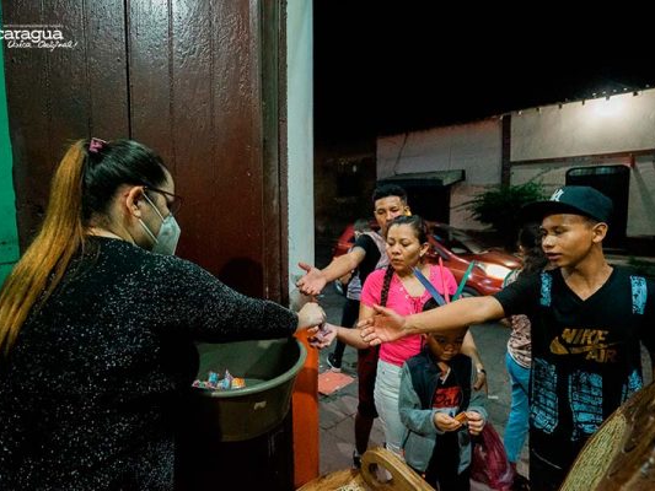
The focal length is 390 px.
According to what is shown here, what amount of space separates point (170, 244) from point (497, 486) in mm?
2260

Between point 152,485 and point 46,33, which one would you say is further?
point 46,33

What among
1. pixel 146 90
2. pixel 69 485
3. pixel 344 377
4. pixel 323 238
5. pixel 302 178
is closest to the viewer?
pixel 69 485

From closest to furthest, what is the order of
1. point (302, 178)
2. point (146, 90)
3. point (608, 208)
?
point (608, 208) < point (146, 90) < point (302, 178)

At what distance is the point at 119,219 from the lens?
140cm

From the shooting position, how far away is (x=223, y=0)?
7.14ft

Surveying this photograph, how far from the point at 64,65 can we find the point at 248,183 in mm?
1251

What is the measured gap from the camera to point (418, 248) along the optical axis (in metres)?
2.82

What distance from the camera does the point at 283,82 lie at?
2407mm

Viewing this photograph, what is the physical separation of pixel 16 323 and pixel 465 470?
7.57 feet

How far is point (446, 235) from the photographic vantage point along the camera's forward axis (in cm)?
739

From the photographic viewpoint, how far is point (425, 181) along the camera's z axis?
16954 millimetres

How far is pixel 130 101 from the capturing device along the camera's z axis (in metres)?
2.25

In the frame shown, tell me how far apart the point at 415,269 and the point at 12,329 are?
91.7 inches

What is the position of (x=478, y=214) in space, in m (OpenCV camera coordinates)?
(6.08, -1.26, 15.70)

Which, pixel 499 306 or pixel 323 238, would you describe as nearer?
pixel 499 306

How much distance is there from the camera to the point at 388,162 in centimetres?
1920

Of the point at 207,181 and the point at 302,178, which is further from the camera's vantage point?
the point at 302,178

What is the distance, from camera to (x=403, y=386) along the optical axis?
234 cm

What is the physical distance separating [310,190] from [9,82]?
1.90m

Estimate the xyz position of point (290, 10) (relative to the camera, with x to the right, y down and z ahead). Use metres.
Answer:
(-0.24, -1.53, 2.53)

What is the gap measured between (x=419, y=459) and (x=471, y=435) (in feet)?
1.09

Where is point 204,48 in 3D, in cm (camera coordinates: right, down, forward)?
(-70, -113, 221)
